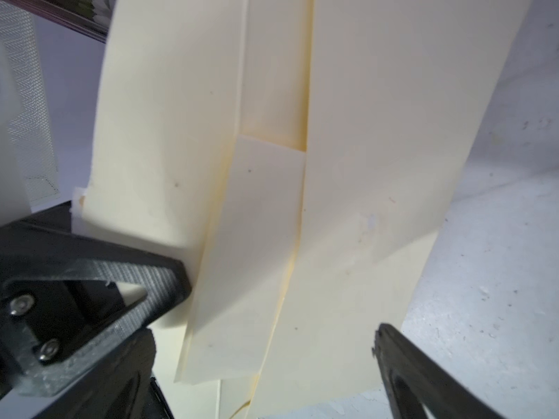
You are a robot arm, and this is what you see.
- Can you tell if pixel x=208, y=255 is closer to the camera than pixel x=164, y=46? Write 1 for yes and 0 for no.
- 0
- How far is pixel x=284, y=133 away from pixel x=164, y=46?
- 4.3 centimeters
- From this vantage point, how far off is pixel x=279, y=114?
- 7.7 centimeters
- So how far away from us is pixel x=284, y=133 in this picture?
- 7.9 centimeters
- I want to know how far pixel x=311, y=72 is from the camera.
- 7.6 centimeters
- Which is closest to the camera between pixel x=209, y=95 and pixel x=211, y=366?
- pixel x=209, y=95
- Report the point-to-point distance between pixel x=208, y=255 and pixel x=211, y=366.
- 5.1 centimeters
